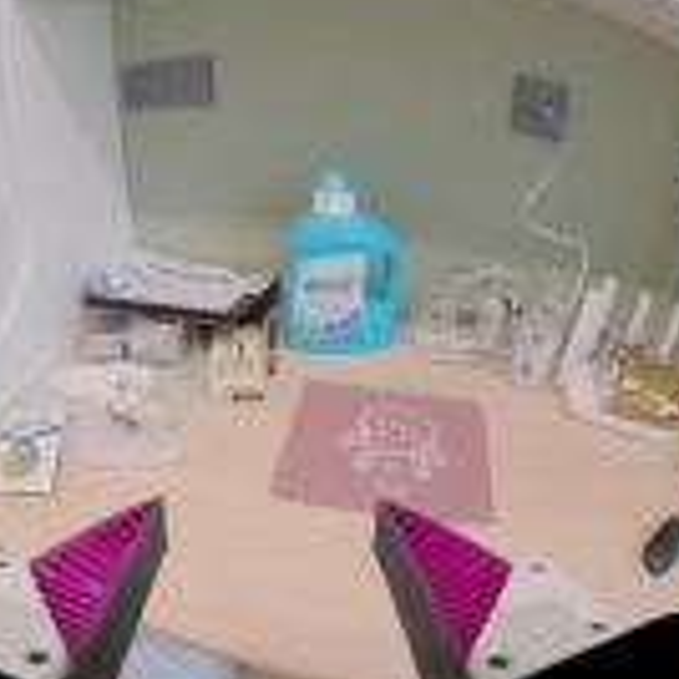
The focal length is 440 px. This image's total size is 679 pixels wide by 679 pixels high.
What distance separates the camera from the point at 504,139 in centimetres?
59.4

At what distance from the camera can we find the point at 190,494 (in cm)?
45.8

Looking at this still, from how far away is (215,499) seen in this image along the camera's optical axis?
0.458 metres

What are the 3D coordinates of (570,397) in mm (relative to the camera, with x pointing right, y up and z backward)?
(355, -85, -605)

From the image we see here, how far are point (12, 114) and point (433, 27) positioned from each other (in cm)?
61.0

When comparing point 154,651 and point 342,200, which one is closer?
point 342,200

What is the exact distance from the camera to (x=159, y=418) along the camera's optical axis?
0.511 metres

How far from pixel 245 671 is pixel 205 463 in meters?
0.761

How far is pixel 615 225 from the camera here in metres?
0.621

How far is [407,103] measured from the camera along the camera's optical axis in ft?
1.945

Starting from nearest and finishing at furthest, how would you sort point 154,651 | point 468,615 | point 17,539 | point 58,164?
point 468,615 → point 17,539 → point 58,164 → point 154,651

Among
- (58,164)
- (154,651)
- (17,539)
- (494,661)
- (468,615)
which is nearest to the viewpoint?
(494,661)

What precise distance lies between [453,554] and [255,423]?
47.0 centimetres

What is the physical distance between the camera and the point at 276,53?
22.62 inches

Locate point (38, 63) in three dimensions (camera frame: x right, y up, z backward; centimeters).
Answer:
(-41.2, 40.8, -43.0)

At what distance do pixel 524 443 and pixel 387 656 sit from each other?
347 mm

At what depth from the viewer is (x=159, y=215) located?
2.488ft

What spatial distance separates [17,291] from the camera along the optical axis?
51.8 cm

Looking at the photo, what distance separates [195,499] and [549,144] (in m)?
0.697

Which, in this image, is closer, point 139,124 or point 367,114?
point 367,114

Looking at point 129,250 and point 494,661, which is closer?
point 494,661

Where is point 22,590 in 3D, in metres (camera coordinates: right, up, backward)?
(-0.072, -0.061, -0.071)

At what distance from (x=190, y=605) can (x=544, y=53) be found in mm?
830
